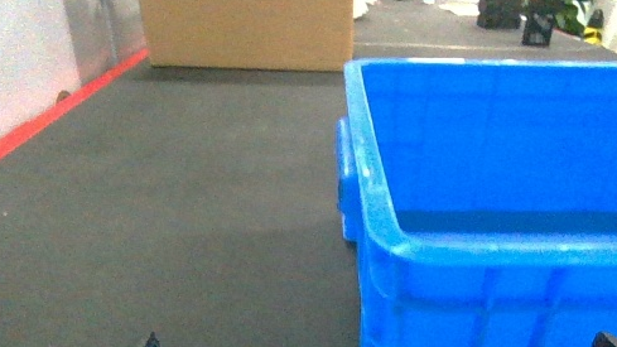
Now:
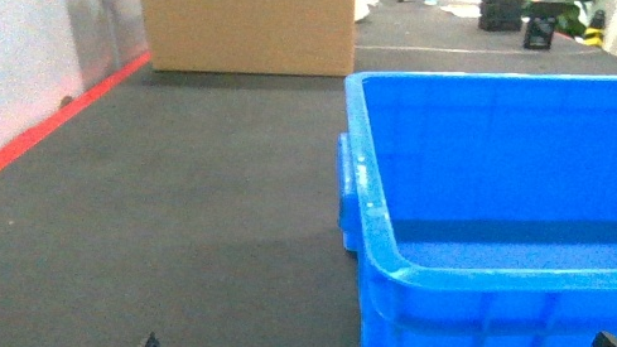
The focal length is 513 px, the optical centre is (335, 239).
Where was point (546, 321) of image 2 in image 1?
[552, 299]
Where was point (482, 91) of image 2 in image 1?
[483, 78]
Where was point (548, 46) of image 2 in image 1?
[547, 43]
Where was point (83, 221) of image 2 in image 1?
[79, 213]
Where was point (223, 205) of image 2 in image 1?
[221, 196]
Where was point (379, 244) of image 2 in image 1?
[379, 221]
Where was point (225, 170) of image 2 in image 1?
[222, 163]
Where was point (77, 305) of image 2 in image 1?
[72, 296]
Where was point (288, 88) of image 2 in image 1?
[286, 83]
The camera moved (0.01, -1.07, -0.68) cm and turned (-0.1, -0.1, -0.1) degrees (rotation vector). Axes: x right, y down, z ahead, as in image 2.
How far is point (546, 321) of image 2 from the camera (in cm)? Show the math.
In image 1: (552, 299)
Lens distortion: small
With the camera's turn undone = (552, 299) rotated by (0.1, 0.1, 0.1) degrees = (553, 299)
Parallax in y = 299 − 321 = -22 px
Pixels from centre = 299 − 239 = 60 px
Depth = (focal length × move down − pixels from centre × move ahead) ÷ parallax = (513 × (-1.07) − 60 × (-0.68)) ÷ (-22) = (-548.91 − (-40.8)) ÷ (-22) = -508.11 ÷ (-22) = 23.1 cm
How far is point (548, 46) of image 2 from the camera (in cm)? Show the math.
In image 1: (547, 43)
Lens distortion: small
With the camera's turn undone = (547, 43) rotated by (0.1, 0.1, 0.1) degrees = (549, 42)
Parallax in y = 42 − 46 = -4 px, too small to triangulate
Estimated depth ≈ 155.5 cm
